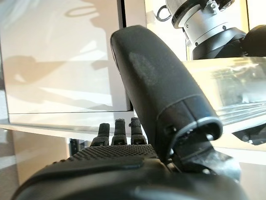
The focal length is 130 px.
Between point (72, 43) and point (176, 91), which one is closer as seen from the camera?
point (176, 91)

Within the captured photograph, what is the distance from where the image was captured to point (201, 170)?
47 millimetres

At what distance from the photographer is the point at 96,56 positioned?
303mm

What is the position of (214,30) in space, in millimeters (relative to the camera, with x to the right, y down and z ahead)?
(111, -90, 170)

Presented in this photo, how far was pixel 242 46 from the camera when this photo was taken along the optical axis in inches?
6.21

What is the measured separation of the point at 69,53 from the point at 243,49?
14.87 inches

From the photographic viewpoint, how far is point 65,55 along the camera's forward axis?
0.368 meters

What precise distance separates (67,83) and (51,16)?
209 mm

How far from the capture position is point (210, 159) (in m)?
0.047

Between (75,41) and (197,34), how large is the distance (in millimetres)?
294

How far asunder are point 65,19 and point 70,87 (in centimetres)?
18.4

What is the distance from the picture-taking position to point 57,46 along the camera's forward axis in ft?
1.265

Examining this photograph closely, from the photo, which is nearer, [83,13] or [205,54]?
[205,54]

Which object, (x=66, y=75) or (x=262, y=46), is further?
(x=66, y=75)

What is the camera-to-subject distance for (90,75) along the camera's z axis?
0.325 m

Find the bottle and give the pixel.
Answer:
(236, 79)

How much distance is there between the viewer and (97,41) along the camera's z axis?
297 mm

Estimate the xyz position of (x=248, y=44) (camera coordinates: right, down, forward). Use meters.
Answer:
(0.143, -0.066, 0.154)
